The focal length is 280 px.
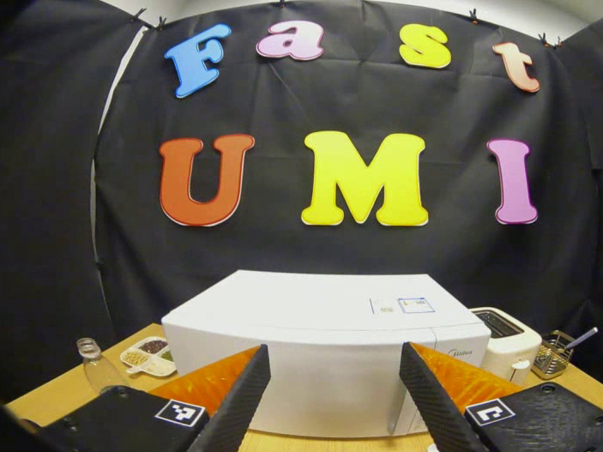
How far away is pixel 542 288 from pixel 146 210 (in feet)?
3.915

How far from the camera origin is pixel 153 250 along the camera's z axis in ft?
2.320

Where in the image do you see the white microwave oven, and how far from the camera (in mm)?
(327,361), 250 mm

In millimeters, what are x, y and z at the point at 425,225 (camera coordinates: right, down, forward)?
(317, -3, 650)

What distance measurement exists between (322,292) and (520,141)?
758 mm

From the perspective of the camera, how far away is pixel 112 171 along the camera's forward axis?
690mm

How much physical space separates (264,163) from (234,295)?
0.438 meters

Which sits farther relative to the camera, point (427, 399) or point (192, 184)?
point (192, 184)

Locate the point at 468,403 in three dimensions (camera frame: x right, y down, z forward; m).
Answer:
(0.061, 0.079, 0.070)

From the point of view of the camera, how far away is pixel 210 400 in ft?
0.287

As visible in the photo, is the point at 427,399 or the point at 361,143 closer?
the point at 427,399

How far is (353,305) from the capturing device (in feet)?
1.143

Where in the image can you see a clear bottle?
(96, 361)

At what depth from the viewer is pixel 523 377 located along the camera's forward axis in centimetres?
26.5

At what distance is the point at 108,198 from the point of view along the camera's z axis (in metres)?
0.688

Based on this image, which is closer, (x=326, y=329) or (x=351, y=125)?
(x=326, y=329)

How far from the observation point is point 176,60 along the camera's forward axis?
72.1 centimetres

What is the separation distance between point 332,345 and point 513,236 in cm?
65.9

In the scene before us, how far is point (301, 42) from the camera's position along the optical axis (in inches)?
27.75
